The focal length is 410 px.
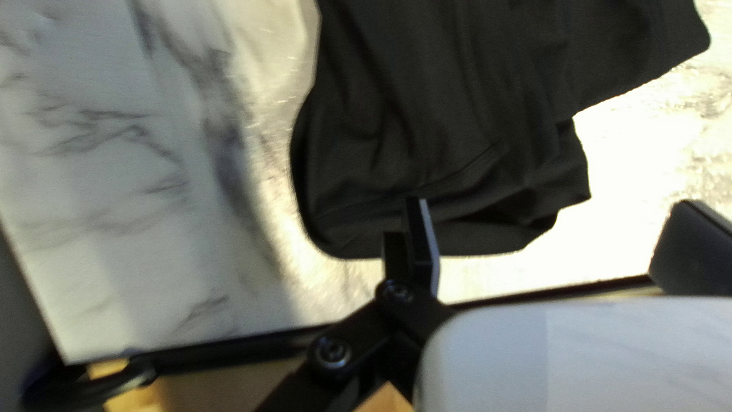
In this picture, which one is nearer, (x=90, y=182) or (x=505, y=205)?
(x=505, y=205)

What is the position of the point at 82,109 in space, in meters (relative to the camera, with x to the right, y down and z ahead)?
(-0.206, -0.077, 0.297)

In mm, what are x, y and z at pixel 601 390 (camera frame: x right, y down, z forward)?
(35, 26, 62)

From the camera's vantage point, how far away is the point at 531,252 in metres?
0.333

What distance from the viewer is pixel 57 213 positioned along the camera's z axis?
32.1cm

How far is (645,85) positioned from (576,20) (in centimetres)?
7.4

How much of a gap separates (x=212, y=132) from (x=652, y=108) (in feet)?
1.051

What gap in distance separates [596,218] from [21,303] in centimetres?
47.7

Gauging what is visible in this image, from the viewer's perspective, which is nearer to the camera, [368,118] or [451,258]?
[368,118]

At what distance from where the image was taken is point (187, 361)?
353 millimetres

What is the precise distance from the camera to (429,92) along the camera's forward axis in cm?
24.4

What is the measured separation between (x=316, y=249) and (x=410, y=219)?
18.3cm

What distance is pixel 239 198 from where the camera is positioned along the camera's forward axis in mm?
319

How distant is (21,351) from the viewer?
354 mm

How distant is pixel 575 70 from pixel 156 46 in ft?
0.940

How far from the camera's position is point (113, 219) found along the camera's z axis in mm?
323

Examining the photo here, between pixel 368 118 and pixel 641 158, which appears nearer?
pixel 368 118

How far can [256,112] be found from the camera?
0.298 meters

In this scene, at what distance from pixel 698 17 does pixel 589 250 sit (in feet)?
0.571

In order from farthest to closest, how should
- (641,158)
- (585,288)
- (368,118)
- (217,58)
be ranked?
(585,288) > (641,158) > (217,58) > (368,118)

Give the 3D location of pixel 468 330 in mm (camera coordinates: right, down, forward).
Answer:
(18, 21, 74)

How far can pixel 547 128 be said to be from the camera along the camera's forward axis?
0.810ft

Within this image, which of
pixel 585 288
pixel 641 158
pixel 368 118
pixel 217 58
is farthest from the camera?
pixel 585 288
